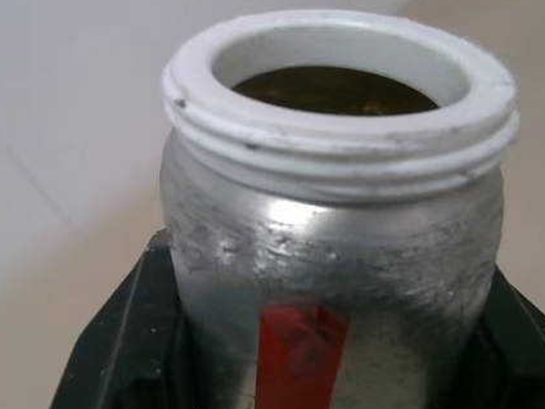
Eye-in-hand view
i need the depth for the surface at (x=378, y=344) 5.9 centimetres
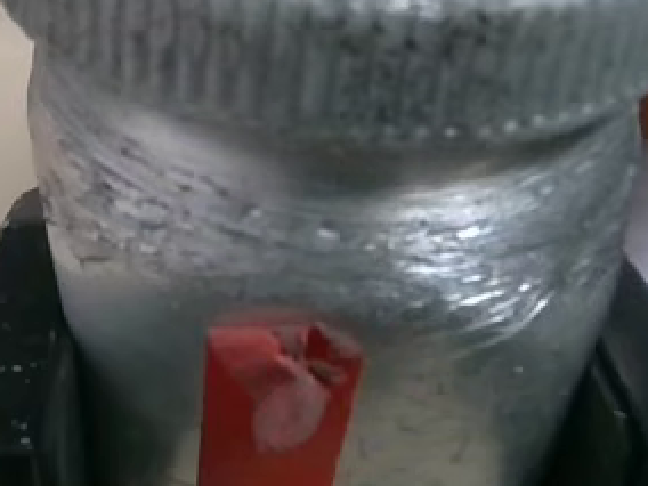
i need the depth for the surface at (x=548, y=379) 6.7 centimetres
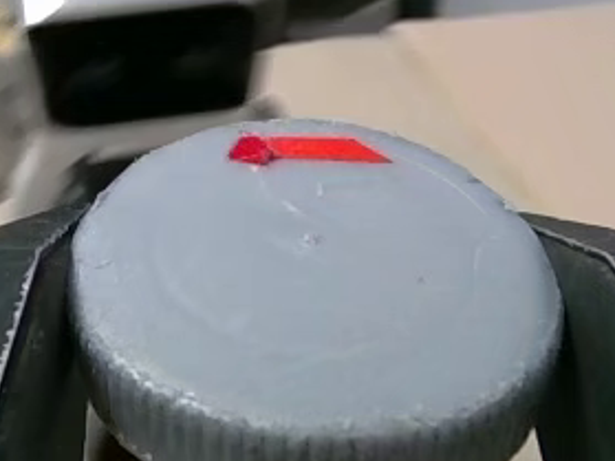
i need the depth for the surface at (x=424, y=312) 8.2 centimetres
